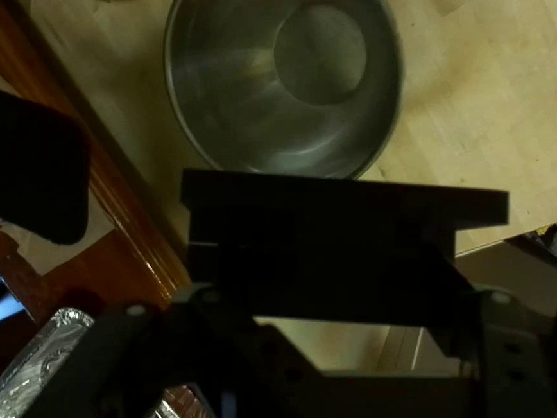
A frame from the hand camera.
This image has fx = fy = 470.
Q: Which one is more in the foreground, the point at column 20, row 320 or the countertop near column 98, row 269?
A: countertop near column 98, row 269
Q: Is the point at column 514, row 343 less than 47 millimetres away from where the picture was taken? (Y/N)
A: N
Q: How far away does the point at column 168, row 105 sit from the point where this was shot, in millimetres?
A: 574
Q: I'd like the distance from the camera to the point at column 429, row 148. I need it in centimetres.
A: 48.4
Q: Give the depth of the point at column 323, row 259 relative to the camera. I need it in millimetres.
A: 154
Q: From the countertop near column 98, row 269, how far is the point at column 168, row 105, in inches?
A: 8.5
